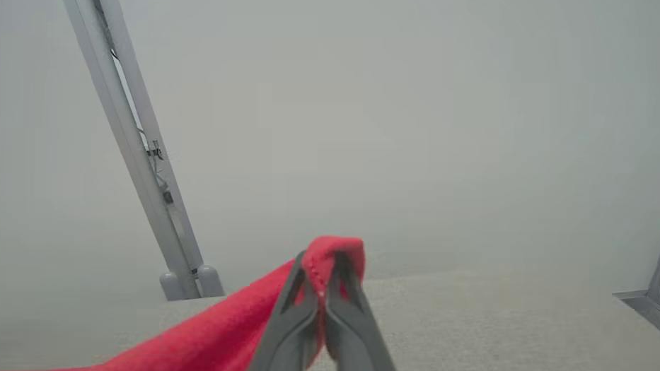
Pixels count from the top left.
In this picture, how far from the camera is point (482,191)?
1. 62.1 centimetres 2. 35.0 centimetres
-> 1.
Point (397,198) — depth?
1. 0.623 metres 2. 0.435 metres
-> 1.
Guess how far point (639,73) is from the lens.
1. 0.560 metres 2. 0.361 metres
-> 1.
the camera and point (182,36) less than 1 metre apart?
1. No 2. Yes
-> 2.
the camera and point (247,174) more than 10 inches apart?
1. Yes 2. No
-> 1.
